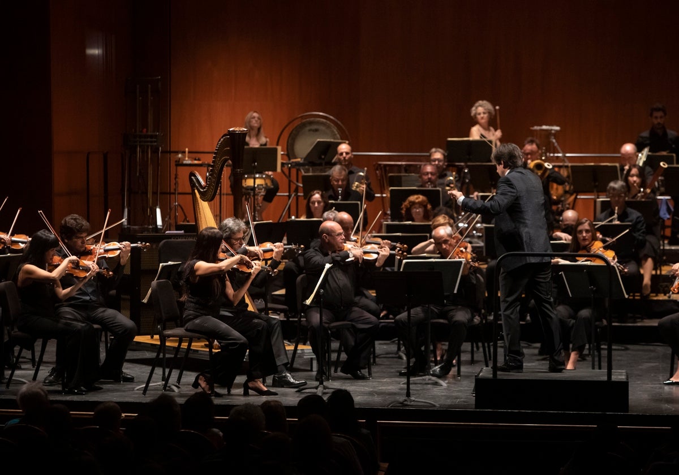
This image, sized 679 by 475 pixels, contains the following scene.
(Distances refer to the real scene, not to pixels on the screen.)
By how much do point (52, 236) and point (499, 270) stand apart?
315 centimetres

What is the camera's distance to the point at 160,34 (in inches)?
1032

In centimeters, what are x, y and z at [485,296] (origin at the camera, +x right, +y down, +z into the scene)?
(119, 48, 1620)

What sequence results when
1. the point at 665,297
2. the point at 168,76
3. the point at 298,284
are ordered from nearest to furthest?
the point at 298,284 < the point at 665,297 < the point at 168,76

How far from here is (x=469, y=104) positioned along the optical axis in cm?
2694

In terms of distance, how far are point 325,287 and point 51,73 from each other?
656 cm

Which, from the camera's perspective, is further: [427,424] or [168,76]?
[168,76]

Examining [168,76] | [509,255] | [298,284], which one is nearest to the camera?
[509,255]

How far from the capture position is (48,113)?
2016cm

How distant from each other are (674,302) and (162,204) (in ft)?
32.5

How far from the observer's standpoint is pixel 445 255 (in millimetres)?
15039

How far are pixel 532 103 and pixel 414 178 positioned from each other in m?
5.52

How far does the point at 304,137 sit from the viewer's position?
934 inches

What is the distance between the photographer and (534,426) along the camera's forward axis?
38.1ft

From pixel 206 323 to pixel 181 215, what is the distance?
42.7 feet

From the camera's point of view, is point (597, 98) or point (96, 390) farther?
point (597, 98)

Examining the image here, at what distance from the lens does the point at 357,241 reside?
15539 millimetres

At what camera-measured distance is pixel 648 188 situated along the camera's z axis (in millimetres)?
20219

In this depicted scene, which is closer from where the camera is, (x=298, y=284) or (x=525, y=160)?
(x=298, y=284)

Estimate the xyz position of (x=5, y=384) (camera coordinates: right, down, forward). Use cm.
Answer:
(-230, 101, 1369)

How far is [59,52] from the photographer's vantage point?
20.6m

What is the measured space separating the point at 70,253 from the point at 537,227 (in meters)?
3.23

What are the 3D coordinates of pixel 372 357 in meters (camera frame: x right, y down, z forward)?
(0.26, 0.96, 15.99)
